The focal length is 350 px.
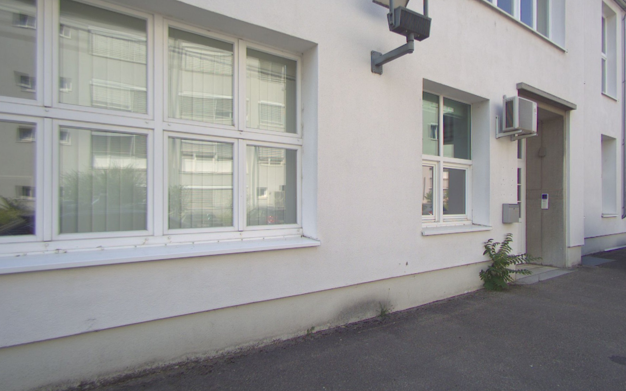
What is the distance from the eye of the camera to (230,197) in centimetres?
366

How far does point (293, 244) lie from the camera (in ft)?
11.9

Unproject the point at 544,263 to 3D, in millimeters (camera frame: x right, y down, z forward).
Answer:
(5364, 1503, 7824)

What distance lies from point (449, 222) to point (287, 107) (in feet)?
10.9

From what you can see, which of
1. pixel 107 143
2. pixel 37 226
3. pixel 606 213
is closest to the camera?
pixel 37 226

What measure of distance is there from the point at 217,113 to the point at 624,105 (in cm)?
1435

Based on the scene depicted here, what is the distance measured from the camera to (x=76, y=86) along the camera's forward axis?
320cm

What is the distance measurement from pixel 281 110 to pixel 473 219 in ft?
12.7

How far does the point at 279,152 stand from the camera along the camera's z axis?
4.42 metres

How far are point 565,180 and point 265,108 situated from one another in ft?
23.6

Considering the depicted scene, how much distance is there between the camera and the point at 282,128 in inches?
173

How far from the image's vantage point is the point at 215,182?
12.8 feet

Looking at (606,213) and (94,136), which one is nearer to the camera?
(94,136)

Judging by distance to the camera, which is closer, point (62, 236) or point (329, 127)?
point (62, 236)

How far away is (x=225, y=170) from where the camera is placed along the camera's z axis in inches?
151

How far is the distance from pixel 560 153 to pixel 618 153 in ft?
19.4

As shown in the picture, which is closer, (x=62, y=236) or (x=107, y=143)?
(x=62, y=236)

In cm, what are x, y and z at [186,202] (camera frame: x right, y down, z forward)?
(-135, 7, 375)

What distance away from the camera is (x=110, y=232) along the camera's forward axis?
337cm

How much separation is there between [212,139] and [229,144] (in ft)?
0.61

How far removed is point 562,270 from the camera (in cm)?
711

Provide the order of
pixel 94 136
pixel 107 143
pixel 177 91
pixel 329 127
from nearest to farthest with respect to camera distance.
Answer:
pixel 94 136 < pixel 107 143 < pixel 177 91 < pixel 329 127

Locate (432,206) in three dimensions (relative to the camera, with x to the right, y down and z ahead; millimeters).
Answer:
(1929, 174, 5549)
